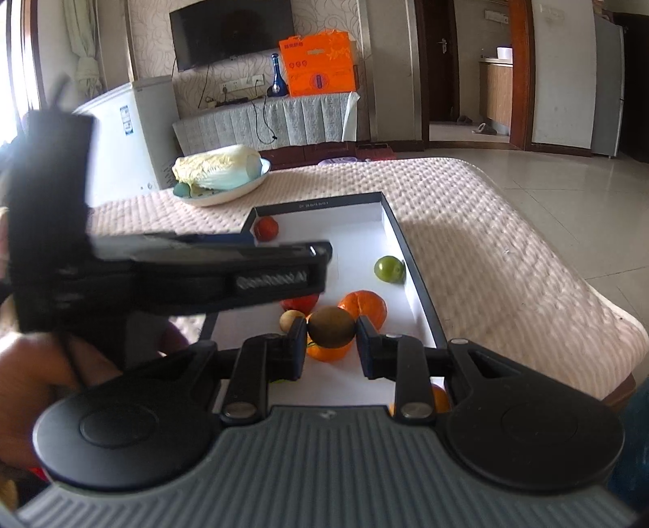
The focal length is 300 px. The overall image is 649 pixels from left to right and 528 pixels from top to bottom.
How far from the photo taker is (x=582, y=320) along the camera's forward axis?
199 millimetres

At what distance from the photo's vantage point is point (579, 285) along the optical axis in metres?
0.241

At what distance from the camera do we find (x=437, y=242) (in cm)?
34.4

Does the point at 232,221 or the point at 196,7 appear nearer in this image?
the point at 232,221

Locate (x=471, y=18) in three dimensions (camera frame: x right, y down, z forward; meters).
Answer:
(1.600, -2.601, 2.349)

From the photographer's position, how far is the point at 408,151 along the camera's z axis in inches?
83.58

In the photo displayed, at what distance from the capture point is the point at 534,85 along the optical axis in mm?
1756

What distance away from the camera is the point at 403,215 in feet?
1.333

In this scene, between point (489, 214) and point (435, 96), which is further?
point (435, 96)

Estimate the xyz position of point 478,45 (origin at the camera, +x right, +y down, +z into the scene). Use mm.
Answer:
(1695, -2321, 2540)

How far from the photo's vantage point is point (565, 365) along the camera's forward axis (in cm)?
16.9

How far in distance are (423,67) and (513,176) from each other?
987 millimetres

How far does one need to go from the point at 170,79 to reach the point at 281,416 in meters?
2.456

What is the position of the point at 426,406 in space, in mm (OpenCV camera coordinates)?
(21, 34, 57)

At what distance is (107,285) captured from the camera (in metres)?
0.082

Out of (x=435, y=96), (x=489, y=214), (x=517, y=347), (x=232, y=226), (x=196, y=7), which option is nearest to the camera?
(x=517, y=347)

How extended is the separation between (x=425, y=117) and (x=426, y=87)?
237mm

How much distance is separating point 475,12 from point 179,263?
386.0 cm

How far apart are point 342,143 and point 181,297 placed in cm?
181.1

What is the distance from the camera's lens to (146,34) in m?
1.603

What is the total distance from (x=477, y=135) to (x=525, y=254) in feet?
9.092

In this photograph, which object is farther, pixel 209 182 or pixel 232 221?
pixel 209 182

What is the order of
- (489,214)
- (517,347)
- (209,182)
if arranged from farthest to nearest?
1. (209,182)
2. (489,214)
3. (517,347)
